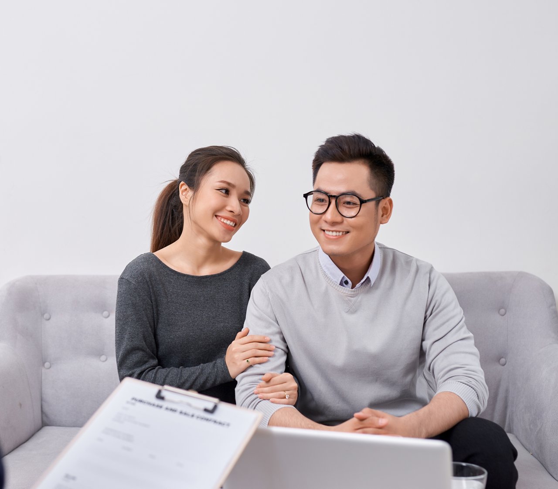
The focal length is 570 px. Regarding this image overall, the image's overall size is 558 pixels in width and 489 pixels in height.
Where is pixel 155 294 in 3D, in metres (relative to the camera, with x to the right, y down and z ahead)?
(-0.39, 0.16, 1.77)

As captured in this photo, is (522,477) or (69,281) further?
(69,281)

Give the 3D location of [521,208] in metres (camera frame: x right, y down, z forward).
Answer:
(0.95, -0.14, 2.22)

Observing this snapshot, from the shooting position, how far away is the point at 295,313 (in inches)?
63.4

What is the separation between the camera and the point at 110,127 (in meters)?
2.36

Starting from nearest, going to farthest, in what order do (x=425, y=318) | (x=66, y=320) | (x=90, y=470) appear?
(x=90, y=470)
(x=425, y=318)
(x=66, y=320)

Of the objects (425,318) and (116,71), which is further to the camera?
(116,71)

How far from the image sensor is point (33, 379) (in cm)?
211

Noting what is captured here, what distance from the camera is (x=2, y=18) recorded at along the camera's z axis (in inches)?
94.1

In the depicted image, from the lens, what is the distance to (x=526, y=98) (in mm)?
2197

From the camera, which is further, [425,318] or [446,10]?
[446,10]

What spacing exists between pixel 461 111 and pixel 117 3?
1.47 metres

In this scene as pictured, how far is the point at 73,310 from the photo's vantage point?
7.13 feet

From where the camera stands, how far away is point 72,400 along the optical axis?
2141mm

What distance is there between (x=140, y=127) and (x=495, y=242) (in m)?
1.51

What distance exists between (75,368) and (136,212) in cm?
66

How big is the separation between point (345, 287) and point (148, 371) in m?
0.63

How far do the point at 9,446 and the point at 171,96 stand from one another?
4.71ft

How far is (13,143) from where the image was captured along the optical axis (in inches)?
94.7

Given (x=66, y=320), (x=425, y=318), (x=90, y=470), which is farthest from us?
(x=66, y=320)

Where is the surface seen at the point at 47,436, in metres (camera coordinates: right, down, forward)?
(-0.84, 0.70, 2.05)

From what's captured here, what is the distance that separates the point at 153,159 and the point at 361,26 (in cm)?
99

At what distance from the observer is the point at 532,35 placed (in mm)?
2180
